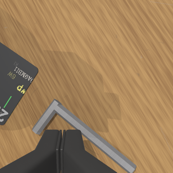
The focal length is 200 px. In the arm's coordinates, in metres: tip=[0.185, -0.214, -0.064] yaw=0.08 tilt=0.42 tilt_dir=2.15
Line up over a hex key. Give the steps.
Hex key: pixel (85, 132)
Going straight down, the gripper lands at: (71, 137)
Offset right in the image ≈ 0.011 m
Offset up in the image ≈ 0.005 m
Image right, in the arm's axes = (cos(yaw), sin(yaw)) = (cos(0.08), sin(0.08)) = (0.997, 0.080)
Image up, in the arm's axes = (-sin(yaw), cos(yaw)) = (-0.080, 0.997)
Move = offset right × image right + offset up × image up = 0.011 × (0.997, 0.080) + 0.005 × (-0.080, 0.997) = (0.011, 0.006) m
Target = tip + move = (0.185, -0.214) + (0.011, 0.006) = (0.196, -0.208) m
Distance to move = √(0.011² + 0.006²) = 0.013 m
Lined up already (within 0.02 m)? 0.013 < 0.02, so yes
